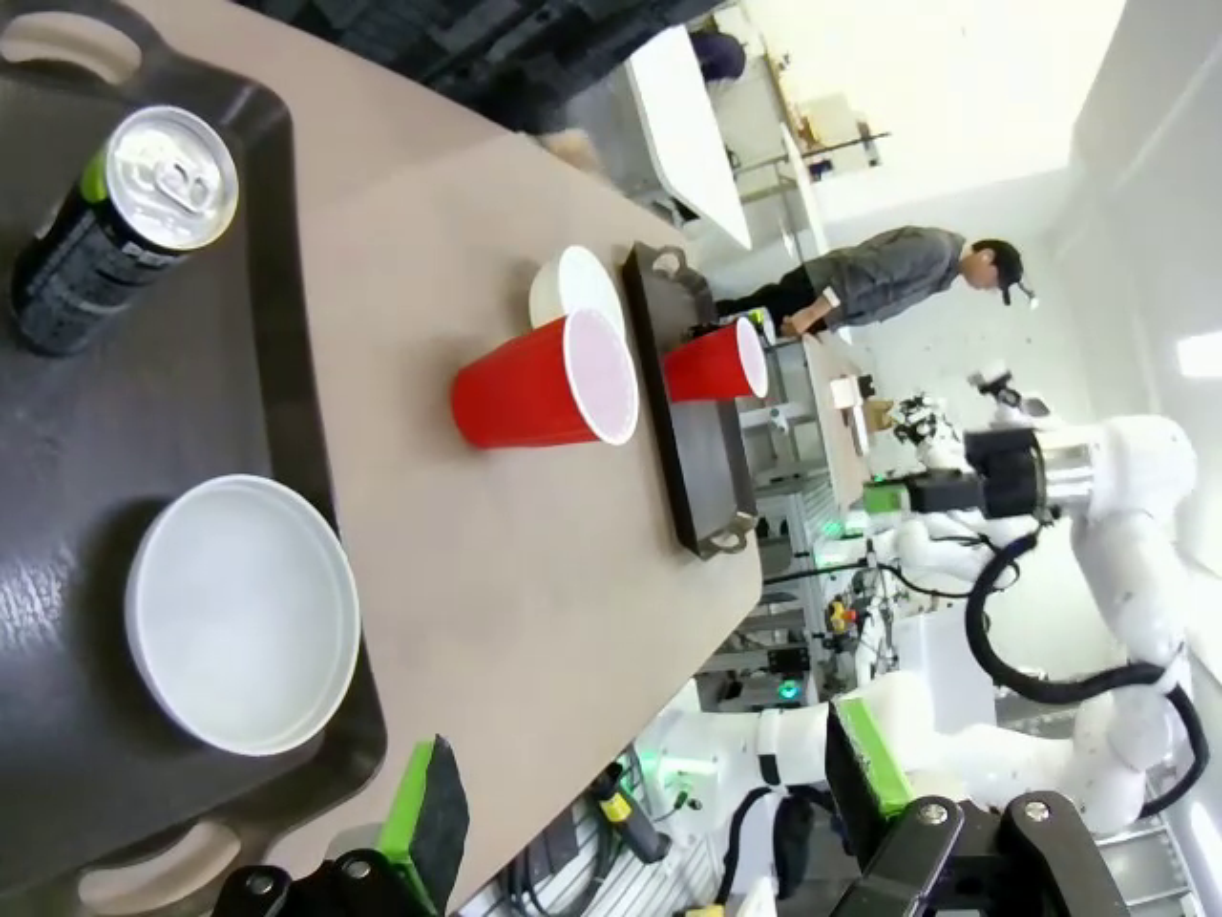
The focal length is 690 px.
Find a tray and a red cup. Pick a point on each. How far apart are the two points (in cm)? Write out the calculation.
Tray: at (197, 392), depth ~ 30.1 cm
Red cup: at (558, 386), depth ~ 42.0 cm
Gap across the image ~ 17.4 cm
Depth gap = 42.0 - 30.1 = 11.9 cm
Straight-line distance = sqrt(gap across the image**2 + depth gap**2) = sqrt(17.4**2 + 11.9**2) = 21.1 cm
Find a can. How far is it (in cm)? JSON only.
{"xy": [149, 201], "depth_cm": 18.4}
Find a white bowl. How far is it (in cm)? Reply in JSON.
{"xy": [243, 612], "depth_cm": 29.6}
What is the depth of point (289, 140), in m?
0.337
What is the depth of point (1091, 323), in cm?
330.6
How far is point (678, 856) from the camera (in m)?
0.974
